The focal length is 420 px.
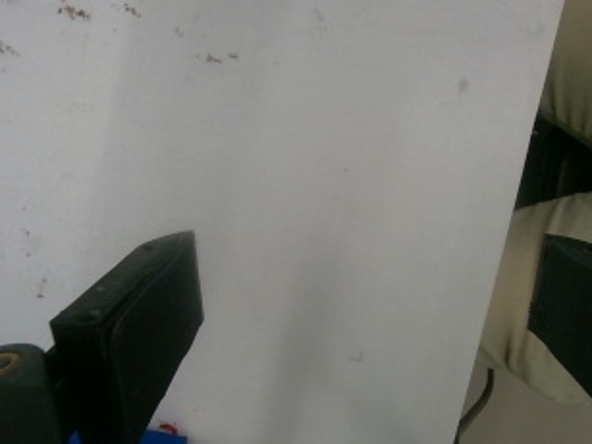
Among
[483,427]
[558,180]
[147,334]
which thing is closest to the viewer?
[147,334]

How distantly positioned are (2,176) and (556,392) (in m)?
0.423

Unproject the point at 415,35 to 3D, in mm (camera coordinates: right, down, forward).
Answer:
(59, -91, 201)

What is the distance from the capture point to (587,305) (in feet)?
0.248

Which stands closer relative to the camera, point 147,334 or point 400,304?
point 147,334

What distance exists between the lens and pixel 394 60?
0.664 ft

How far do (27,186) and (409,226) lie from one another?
0.621 feet

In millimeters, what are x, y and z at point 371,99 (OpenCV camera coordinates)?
(37, -60, 203)

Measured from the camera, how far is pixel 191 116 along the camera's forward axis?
207 millimetres

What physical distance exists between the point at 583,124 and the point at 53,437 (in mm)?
450

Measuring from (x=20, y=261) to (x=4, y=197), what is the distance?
0.106 ft

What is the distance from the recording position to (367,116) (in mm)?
204

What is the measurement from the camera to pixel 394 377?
0.209 m

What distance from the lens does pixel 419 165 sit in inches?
8.04

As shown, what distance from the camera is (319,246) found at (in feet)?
0.681

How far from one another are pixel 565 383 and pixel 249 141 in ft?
1.066

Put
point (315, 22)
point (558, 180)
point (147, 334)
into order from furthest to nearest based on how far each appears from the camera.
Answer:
point (558, 180), point (315, 22), point (147, 334)

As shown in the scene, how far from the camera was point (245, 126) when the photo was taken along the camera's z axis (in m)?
0.206

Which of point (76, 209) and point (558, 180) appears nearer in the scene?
point (76, 209)

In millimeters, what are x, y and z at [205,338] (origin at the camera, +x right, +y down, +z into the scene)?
(-45, 59, 212)

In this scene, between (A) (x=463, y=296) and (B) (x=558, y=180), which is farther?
(B) (x=558, y=180)

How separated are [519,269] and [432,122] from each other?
20.3 centimetres

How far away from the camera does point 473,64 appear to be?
20.2cm
